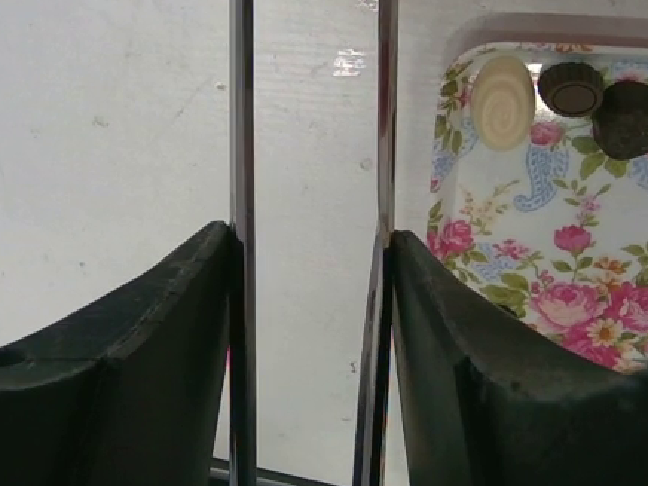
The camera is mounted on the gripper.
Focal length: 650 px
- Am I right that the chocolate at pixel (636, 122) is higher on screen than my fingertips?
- Yes.
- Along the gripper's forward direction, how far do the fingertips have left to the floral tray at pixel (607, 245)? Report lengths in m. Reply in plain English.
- The forward offset of the floral tray at pixel (607, 245) from the gripper's fingertips along the tool axis is 0.077m.
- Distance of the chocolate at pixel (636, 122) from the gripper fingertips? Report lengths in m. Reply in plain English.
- The distance from the fingertips to the chocolate at pixel (636, 122) is 0.160m.
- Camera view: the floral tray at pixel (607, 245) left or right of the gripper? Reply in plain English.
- To reach the floral tray at pixel (607, 245), the hand has to go right.
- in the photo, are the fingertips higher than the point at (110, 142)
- No.
